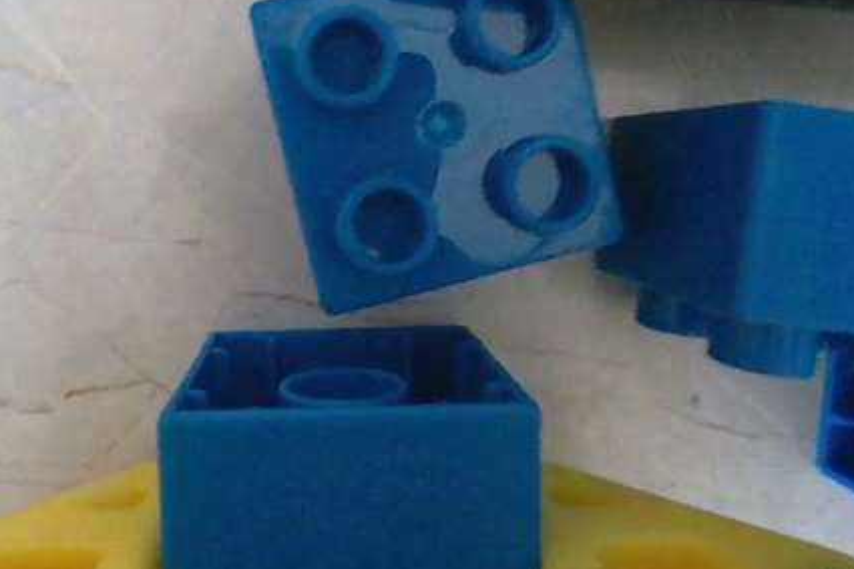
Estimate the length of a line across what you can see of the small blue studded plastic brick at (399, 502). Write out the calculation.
Physical span ≈ 3.1 cm
Edges: (161, 502), (541, 502)
Span in the image = 541 − 161 = 380 px
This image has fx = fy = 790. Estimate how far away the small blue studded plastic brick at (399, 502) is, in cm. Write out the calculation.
Distance = focal length × physical span ÷ span in the image = 790 × 3.1 ÷ 380 = 6.4 cm
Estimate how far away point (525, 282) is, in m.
0.097
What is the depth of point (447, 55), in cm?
7.5
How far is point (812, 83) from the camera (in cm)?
9.8
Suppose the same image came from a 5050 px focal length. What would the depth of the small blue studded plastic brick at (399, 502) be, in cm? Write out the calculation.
Distance = focal length × physical span ÷ span in the image = 5050 × 3.1 ÷ 380 = 41.2 cm
